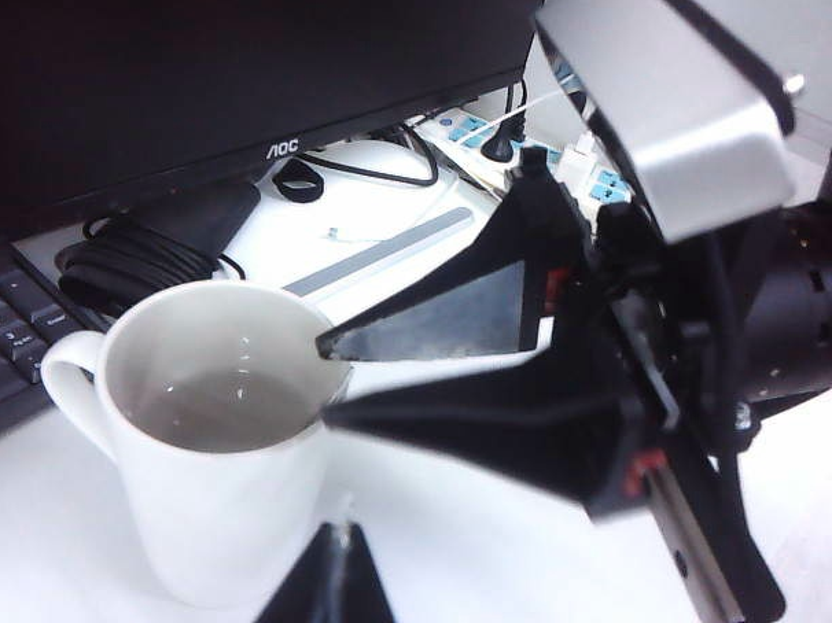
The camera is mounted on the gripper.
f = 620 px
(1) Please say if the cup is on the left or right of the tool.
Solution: left
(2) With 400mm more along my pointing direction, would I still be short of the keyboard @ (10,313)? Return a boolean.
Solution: false
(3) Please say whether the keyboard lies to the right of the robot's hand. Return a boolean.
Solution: false
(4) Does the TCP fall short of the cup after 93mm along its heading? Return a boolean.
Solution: false
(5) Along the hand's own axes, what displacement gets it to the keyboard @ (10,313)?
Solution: left 195mm, down 85mm, forward 211mm
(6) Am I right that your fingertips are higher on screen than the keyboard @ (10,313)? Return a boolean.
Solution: false
